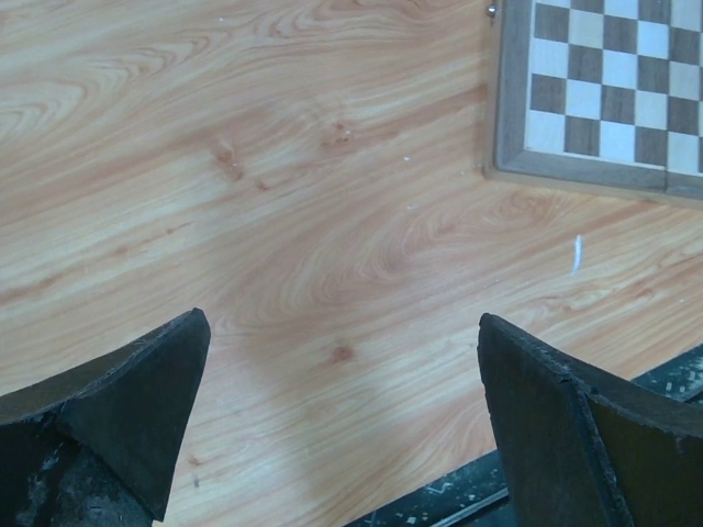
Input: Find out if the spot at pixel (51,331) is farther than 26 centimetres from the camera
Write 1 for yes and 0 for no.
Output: 1
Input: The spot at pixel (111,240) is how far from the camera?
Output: Close to 34.4 centimetres.
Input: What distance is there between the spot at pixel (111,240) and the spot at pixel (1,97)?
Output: Best guess: 13.6 centimetres.
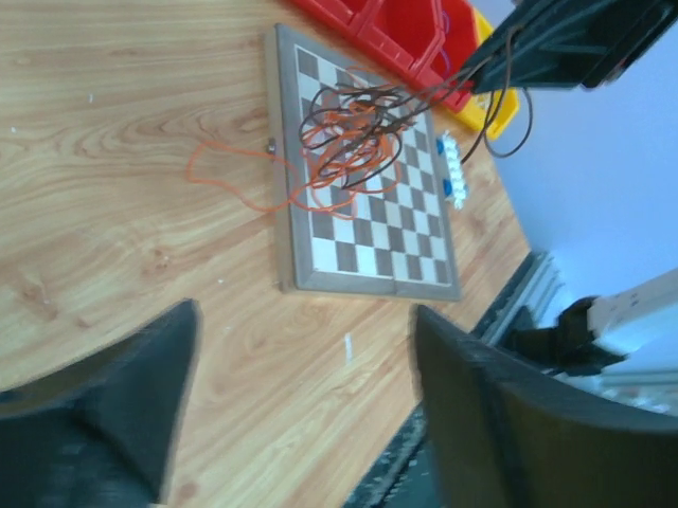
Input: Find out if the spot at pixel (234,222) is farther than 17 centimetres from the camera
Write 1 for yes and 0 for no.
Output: 1
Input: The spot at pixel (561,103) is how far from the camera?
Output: Close to 84.5 centimetres.
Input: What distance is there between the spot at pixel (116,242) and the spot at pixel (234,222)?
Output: Best guess: 11.0 centimetres.
